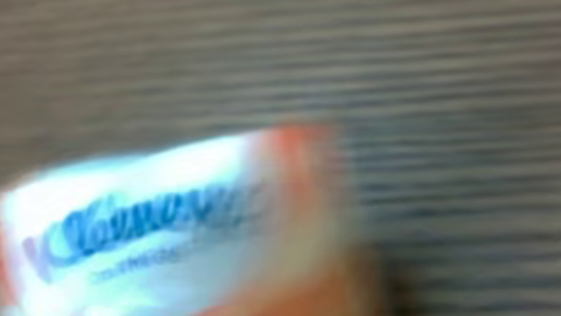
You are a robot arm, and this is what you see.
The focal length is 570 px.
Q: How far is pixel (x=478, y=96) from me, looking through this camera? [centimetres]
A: approx. 11.1 centimetres
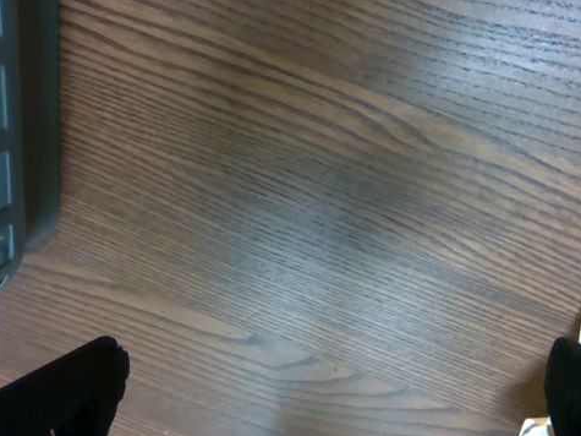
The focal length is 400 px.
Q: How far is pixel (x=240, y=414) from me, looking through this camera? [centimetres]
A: approx. 27.9 centimetres
